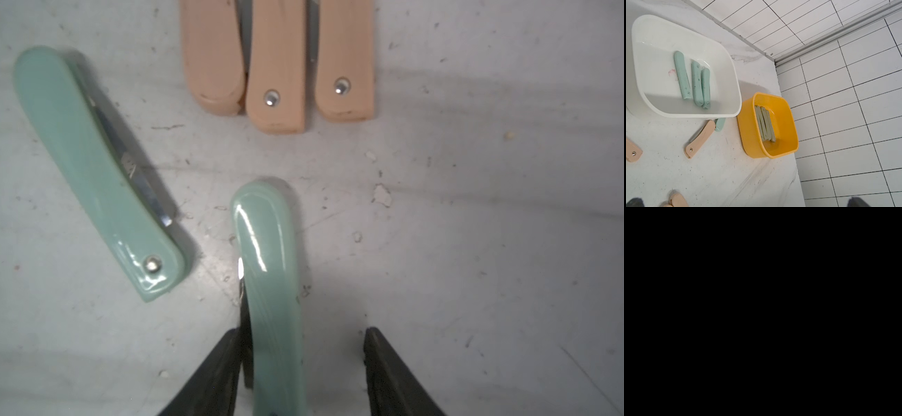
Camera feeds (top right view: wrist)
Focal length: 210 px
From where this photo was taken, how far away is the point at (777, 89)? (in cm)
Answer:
Around 86.7 centimetres.
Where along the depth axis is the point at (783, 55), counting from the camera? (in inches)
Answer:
The depth is 37.7 inches.
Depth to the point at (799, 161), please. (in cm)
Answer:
Roughly 88.5 centimetres.
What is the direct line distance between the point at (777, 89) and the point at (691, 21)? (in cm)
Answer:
Close to 46.2 centimetres.
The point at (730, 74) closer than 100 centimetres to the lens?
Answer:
Yep.
